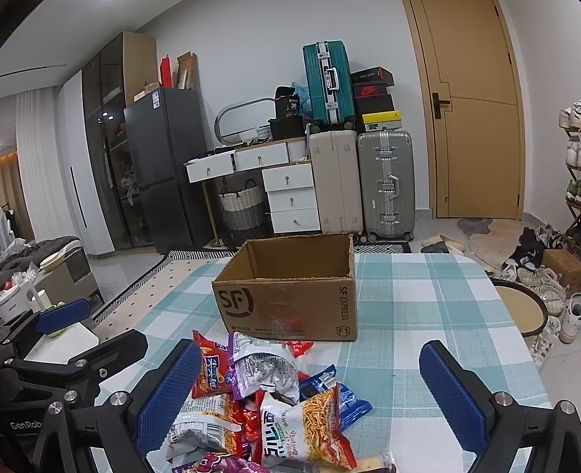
the round stool near (519, 311) distance to camera (cm)	54
the spot at (396, 155) distance to camera (cm)	165
the spot at (396, 155) to the round stool near (519, 311) straight line (cm)	135
nearer to lens (the spot at (323, 324) / the spot at (296, 189))	spot at (323, 324)
more distant of the spot at (198, 218) / the spot at (320, 124)	spot at (198, 218)
depth of the spot at (349, 181) (cm)	183
distance camera to the spot at (334, 193) (cm)	190
